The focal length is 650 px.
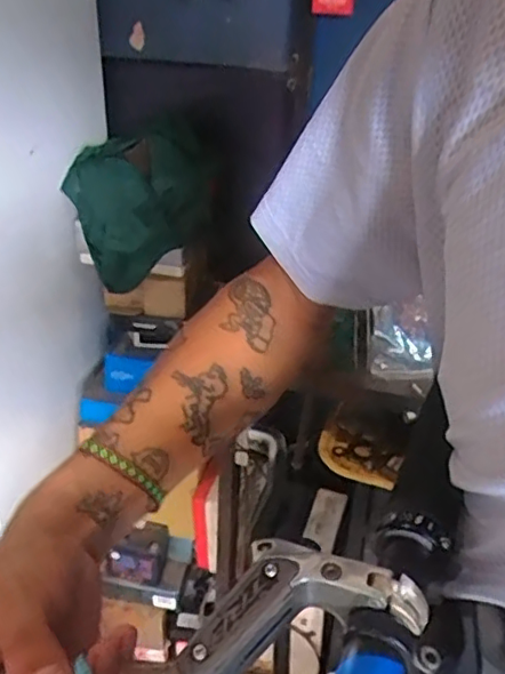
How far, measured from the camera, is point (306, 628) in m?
1.337

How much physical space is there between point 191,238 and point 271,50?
0.377 m

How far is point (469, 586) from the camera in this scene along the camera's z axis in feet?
0.865

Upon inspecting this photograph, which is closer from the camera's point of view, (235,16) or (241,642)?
(241,642)

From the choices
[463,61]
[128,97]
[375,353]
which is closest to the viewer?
[463,61]

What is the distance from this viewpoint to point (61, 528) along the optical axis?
36.4 cm

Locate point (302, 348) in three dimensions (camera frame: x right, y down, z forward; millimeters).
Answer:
(36, 9, 477)

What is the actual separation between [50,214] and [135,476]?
84.4cm

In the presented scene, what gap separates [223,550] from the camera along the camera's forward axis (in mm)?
1234

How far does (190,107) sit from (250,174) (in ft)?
0.591

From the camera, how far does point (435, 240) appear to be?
0.341m

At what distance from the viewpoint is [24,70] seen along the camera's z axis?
94.6 centimetres

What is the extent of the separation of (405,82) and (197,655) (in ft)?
0.869

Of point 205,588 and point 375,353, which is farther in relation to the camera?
point 205,588

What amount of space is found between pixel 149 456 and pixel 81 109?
3.163ft

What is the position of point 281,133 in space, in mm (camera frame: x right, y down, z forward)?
(57, -398, 1251)

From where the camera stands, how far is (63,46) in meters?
1.092

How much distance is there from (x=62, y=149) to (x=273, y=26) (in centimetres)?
42.8

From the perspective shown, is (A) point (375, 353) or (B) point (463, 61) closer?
(B) point (463, 61)

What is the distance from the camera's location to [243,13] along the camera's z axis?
3.553 ft

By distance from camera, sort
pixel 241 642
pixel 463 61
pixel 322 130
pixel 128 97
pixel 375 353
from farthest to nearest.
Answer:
1. pixel 128 97
2. pixel 375 353
3. pixel 322 130
4. pixel 463 61
5. pixel 241 642

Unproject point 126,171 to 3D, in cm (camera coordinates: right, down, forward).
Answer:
(-21.5, -28.1, 108.6)

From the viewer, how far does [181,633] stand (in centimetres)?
146.5
